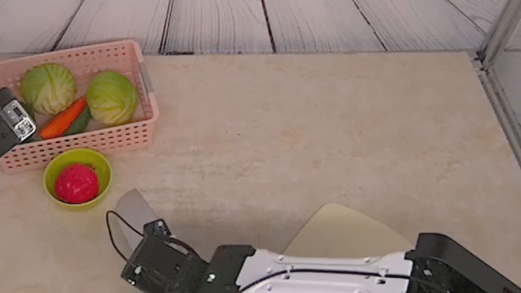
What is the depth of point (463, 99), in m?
1.176
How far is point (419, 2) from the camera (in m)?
1.181
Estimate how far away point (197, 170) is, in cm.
106.1
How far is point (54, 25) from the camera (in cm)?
122.0
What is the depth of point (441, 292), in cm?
52.4
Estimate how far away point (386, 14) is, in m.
1.196
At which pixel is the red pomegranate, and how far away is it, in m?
(78, 183), 0.967 m
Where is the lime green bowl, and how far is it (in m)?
(57, 163), 1.016 m
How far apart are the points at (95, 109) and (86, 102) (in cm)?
3.8
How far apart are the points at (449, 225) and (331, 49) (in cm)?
43.6
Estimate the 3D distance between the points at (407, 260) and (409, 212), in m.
0.532
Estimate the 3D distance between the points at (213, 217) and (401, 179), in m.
0.336
